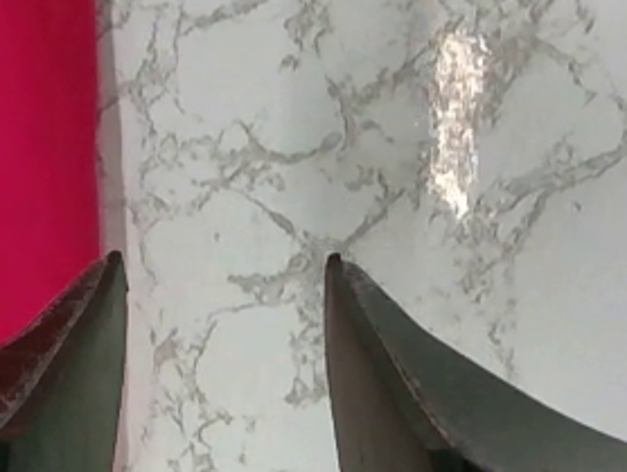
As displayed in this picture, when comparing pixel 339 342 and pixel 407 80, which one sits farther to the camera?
pixel 407 80

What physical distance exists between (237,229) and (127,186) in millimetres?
29

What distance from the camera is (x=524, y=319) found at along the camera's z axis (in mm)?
220

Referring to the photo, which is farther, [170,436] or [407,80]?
[170,436]

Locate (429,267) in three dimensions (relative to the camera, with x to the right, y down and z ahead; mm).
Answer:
(28, 7, 217)

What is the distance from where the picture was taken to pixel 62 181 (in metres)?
0.211

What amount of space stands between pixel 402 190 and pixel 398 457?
130 millimetres

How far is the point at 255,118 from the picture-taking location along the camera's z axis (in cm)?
20.8

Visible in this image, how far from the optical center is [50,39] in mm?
201

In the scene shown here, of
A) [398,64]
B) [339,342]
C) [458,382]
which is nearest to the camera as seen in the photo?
[458,382]

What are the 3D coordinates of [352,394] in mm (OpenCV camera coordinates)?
(5, 20, 115)

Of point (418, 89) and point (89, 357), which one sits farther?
point (418, 89)

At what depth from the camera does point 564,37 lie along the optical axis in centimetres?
20.0

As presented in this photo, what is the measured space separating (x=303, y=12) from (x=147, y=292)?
0.080 m

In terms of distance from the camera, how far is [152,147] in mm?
212

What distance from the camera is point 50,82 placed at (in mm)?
204

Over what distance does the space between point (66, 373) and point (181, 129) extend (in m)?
0.122

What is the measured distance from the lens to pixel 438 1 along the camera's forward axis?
0.199 metres

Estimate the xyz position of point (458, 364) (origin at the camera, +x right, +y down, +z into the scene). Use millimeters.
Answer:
(16, 14, 101)

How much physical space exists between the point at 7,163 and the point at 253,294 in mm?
69

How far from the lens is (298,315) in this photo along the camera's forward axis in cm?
22.3

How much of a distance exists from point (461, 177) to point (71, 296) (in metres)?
0.113

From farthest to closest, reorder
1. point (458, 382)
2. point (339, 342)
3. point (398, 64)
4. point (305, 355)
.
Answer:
point (305, 355) > point (398, 64) > point (339, 342) > point (458, 382)
